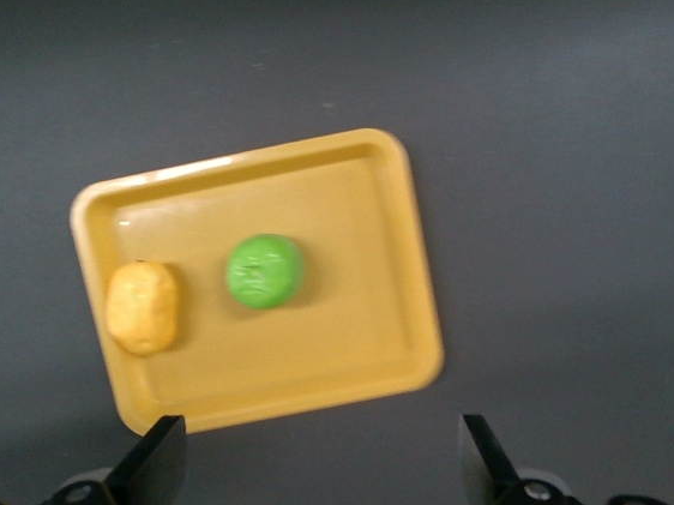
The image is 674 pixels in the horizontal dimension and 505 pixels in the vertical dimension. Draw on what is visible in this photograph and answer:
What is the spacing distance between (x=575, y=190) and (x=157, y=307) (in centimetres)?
43.4

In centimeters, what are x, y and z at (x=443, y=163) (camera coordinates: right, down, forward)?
(10.9, -9.1, 47.8)

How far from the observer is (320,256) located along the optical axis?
0.481 m

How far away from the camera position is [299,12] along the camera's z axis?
46.9 centimetres

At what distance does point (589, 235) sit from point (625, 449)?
241 mm

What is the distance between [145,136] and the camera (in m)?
0.475

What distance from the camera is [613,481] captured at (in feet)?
1.633

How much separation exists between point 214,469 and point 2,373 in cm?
24.5

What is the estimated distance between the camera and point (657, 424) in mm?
494

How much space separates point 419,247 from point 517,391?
0.196 m

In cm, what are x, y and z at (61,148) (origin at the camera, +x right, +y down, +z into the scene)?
(-27.9, -10.6, 47.6)

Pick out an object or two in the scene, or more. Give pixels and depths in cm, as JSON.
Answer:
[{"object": "tray", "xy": [408, 304], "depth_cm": 47.3}, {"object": "potato", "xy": [144, 306], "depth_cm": 42.8}, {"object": "apple", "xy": [266, 272], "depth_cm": 43.0}]

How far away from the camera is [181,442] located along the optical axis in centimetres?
14.8

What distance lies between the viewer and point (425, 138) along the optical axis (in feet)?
1.562

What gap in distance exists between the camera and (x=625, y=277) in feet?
1.591
